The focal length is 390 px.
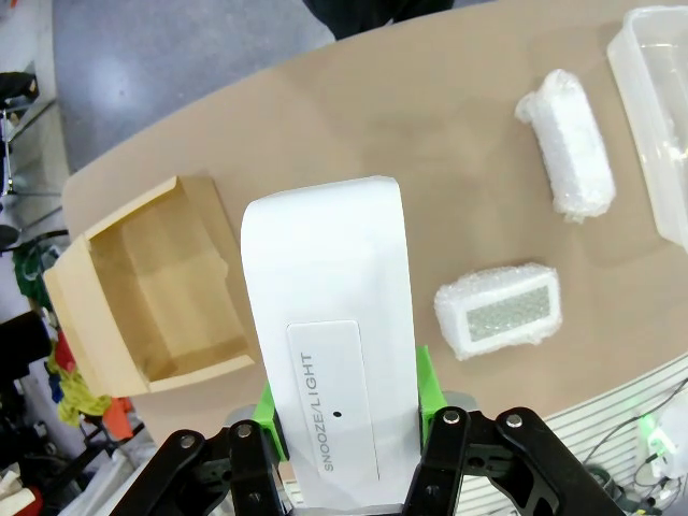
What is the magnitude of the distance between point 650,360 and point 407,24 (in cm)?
62.0

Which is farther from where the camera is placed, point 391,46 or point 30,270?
point 30,270

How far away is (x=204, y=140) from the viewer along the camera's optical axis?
50.2 cm

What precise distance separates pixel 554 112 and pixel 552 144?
0.04 m

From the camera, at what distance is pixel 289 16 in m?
1.32

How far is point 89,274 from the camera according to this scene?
1.538 feet

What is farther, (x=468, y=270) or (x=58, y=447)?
(x=58, y=447)

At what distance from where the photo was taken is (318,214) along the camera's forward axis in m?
0.10

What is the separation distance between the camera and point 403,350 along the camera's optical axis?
0.348 feet

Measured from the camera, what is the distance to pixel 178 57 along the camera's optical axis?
1398 mm

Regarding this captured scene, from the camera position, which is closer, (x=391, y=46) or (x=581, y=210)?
(x=581, y=210)

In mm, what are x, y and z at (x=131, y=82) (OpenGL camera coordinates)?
(-979, 822, -1439)

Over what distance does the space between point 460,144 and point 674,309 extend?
1.417 feet

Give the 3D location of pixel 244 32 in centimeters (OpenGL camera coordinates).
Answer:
(-42.1, 93.6, -135.0)

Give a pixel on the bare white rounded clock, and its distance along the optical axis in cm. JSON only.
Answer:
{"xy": [323, 280], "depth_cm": 10.3}

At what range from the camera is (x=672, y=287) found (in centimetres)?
45.4

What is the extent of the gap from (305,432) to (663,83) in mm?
652

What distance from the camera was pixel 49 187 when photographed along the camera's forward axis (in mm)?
1574
